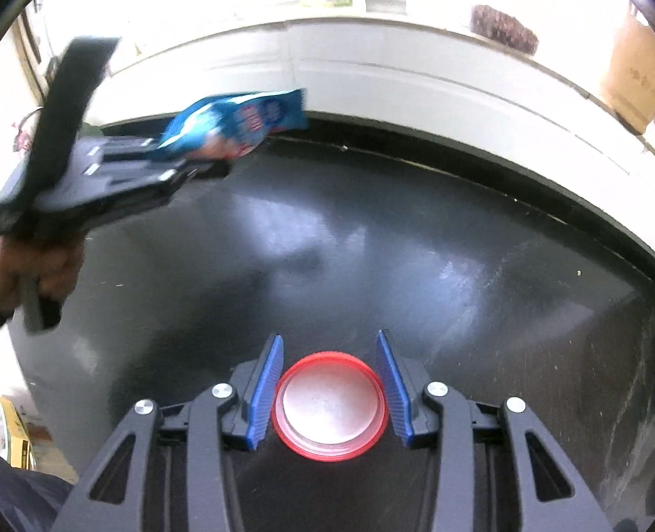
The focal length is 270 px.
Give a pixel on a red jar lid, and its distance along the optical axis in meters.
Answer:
(331, 407), 0.104 meters

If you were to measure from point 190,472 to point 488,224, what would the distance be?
0.290 metres

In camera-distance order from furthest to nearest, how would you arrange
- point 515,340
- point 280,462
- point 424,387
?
1. point 515,340
2. point 280,462
3. point 424,387

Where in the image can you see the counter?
[416, 271]

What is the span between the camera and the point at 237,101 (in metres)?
0.149

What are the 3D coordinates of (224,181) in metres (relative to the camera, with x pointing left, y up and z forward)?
(0.121, 0.100, 0.290)

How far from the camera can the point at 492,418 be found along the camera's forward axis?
0.212ft

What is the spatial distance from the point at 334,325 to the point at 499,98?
0.899 feet

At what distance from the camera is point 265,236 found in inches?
9.57

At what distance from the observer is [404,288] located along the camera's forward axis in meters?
0.208

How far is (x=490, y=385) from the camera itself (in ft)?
0.532

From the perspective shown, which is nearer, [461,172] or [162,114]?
[461,172]

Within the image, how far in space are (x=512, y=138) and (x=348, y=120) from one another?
19.2 centimetres

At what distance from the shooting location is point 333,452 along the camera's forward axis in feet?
0.307

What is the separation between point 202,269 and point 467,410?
23.2cm

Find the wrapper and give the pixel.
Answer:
[241,118]

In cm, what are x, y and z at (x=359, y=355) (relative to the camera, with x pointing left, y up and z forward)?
(-2.3, -6.4, 18.4)

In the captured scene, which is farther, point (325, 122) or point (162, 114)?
point (162, 114)

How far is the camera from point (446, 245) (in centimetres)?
22.7

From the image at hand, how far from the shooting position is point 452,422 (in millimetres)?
59
